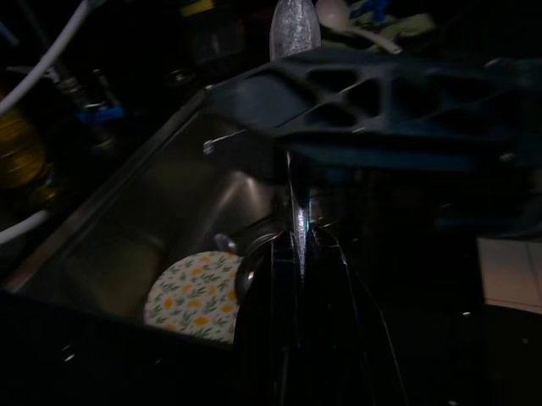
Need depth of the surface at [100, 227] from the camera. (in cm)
46.6 centimetres from the camera.
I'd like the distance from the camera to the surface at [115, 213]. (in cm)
The depth is 49.3 centimetres.
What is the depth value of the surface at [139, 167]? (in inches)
I'd estimate 21.4 inches.
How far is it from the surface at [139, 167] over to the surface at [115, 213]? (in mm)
Best guess: 89 millimetres.
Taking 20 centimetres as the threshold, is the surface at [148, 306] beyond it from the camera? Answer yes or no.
Yes
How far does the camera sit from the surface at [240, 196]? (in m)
0.706 metres, roughly.
